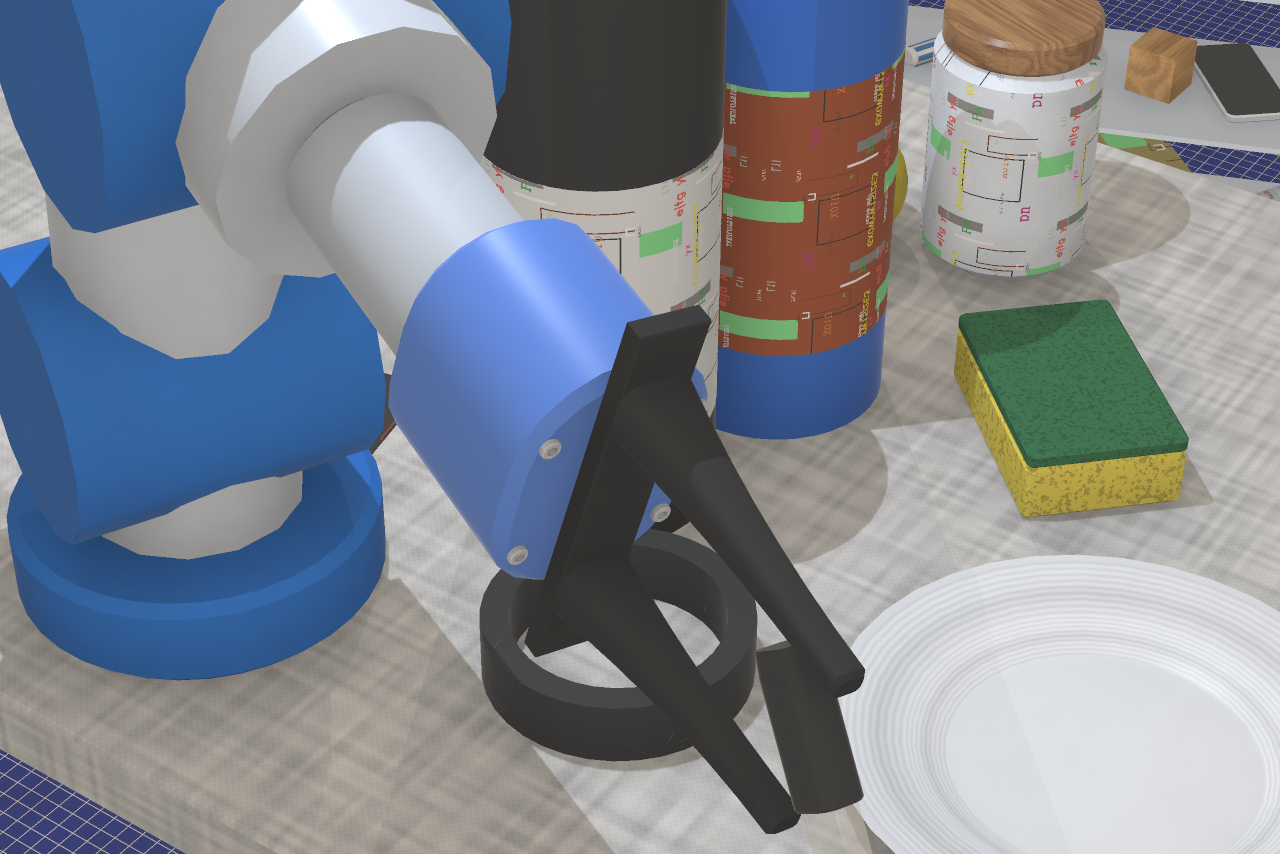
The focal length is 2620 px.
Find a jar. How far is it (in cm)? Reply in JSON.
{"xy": [1013, 134], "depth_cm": 106.7}
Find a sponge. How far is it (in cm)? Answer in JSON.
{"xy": [1069, 408], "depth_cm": 99.2}
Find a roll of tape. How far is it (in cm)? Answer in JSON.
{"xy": [618, 710], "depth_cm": 86.7}
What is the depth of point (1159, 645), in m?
0.92
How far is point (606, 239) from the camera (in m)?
0.89
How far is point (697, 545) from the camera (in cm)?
93.5
